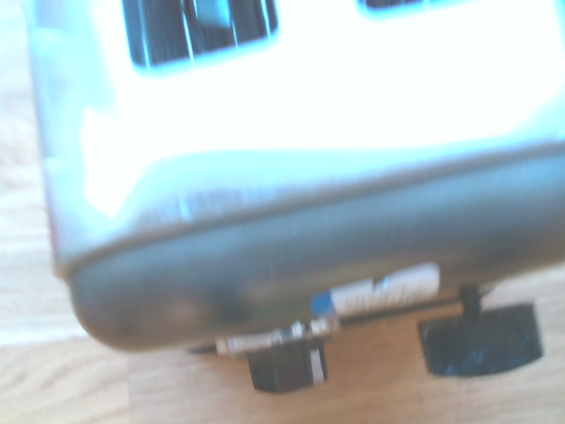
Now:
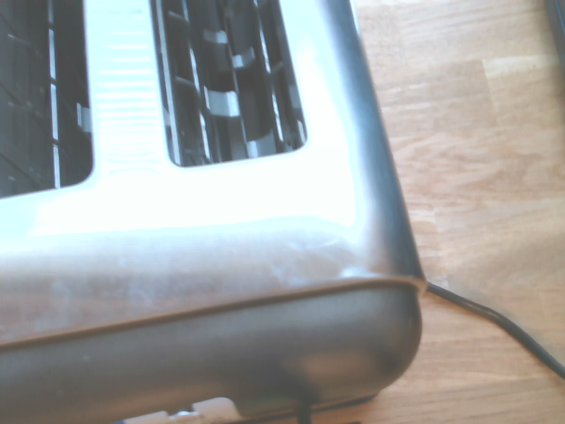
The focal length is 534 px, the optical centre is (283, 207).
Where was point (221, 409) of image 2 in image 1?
[426, 276]
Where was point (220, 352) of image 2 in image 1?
[430, 218]
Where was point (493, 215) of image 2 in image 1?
out of view
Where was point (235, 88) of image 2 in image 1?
out of view
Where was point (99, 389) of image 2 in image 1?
[309, 257]
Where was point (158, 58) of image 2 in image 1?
out of view
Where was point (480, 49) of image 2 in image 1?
out of view
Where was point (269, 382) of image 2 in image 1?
[478, 247]
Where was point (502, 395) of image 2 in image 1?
out of view
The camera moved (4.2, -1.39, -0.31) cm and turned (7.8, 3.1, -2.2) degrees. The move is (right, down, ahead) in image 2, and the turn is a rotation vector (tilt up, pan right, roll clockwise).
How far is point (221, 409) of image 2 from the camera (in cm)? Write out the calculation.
Same point in image 1: (426, 276)
Lens distortion: small
Corrected for the turn = (426, 276) rotated by (-7.8, -3.1, 2.2) degrees = (395, 355)
Shift in x = 395 − 221 = 174 px
Pixels from centre = 395 − 283 = 112 px
Depth = (focal length × move right − pixels from centre × move ahead) / shift = (534 × 4.2 − 112 × (-0.31)) / 174 = (2242.8 − (-34.72)) / 174 = 2277.52 / 174 = 13.1 cm
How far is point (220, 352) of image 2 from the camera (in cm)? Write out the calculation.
Same point in image 1: (430, 218)
Lens distortion: small
Corrected for the turn = (430, 218) rotated by (-7.8, -3.1, 2.2) degrees = (399, 296)
Shift in x = 399 − 220 = 179 px
Pixels from centre = 399 − 283 = 116 px
Depth = (focal length × move right − pixels from centre × move ahead) / shift = (534 × 4.2 − 116 × (-0.31)) / 179 = (2242.8 − (-35.96)) / 179 = 2278.76 / 179 = 12.7 cm
